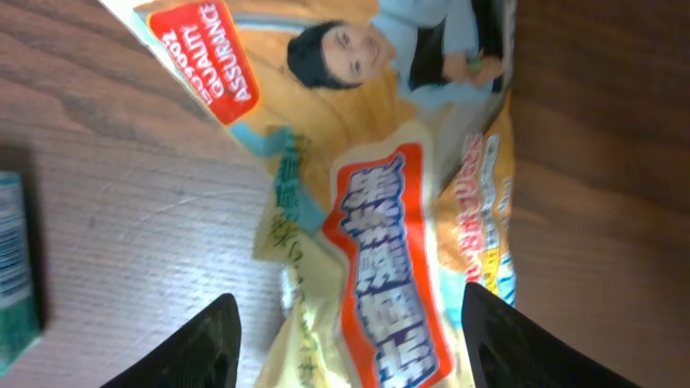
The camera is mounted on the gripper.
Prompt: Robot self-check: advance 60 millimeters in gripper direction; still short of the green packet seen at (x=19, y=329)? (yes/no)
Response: No.

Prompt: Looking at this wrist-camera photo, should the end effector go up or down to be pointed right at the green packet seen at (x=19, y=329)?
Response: Down.

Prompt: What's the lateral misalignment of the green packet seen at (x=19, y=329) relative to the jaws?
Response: Left: 125 millimeters.

